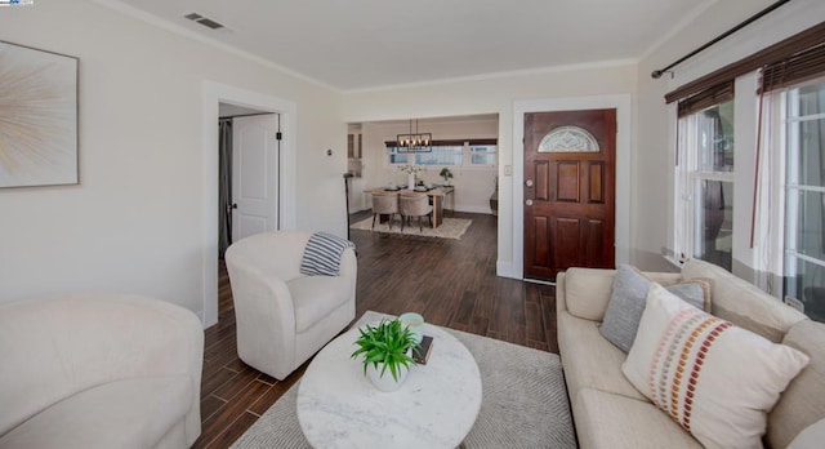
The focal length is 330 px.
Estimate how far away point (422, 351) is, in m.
1.57
